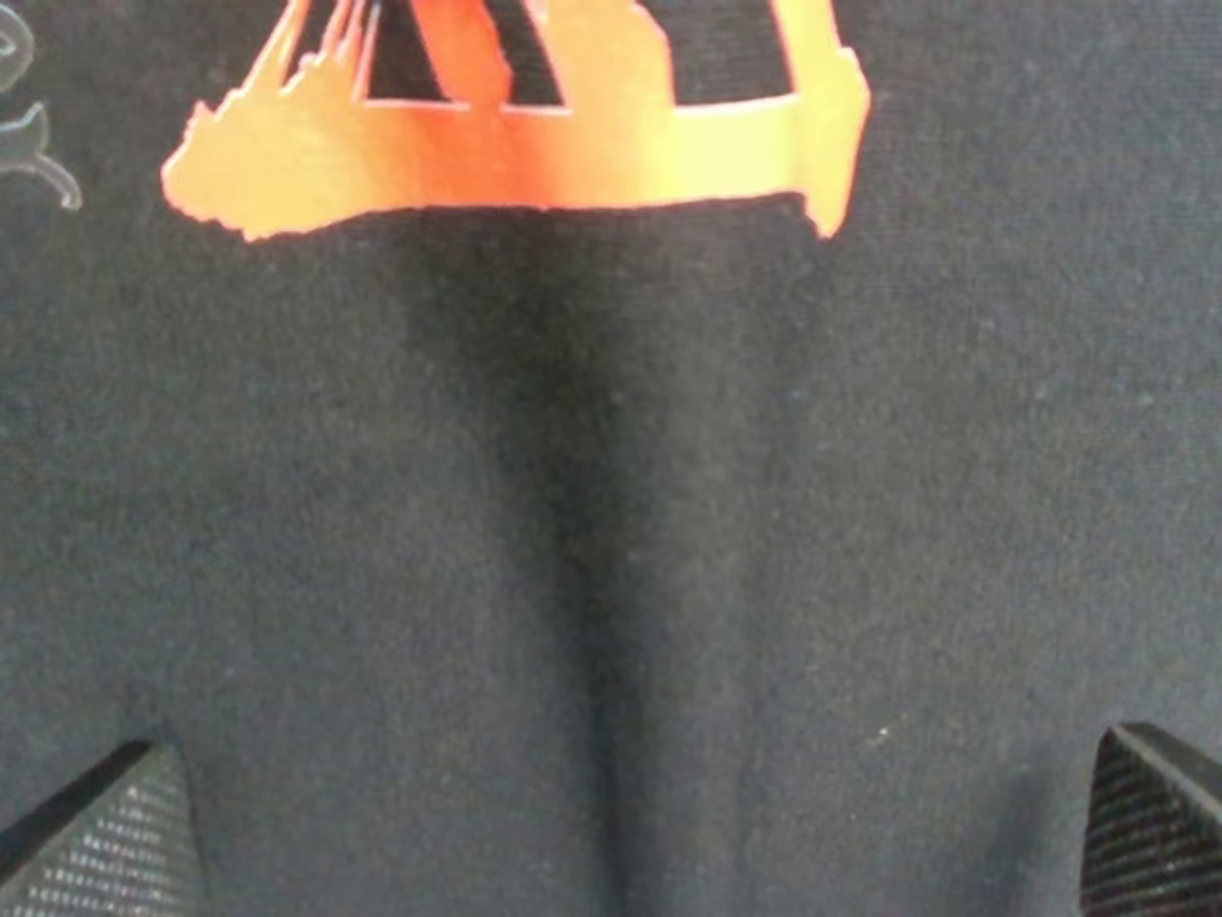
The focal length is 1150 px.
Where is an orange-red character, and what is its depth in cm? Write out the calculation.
Pixel: (518, 134)
Edges: (189, 120), (865, 120)
Size in pixels = 865 - 189 = 676 px
Physical size: about 5.8 cm
Depth = focal length * physical size / size in pixels = 1150 * 5.8 / 676 = 9.9 cm
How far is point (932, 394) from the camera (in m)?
0.114
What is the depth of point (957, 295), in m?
0.110
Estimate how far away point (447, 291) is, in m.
0.103
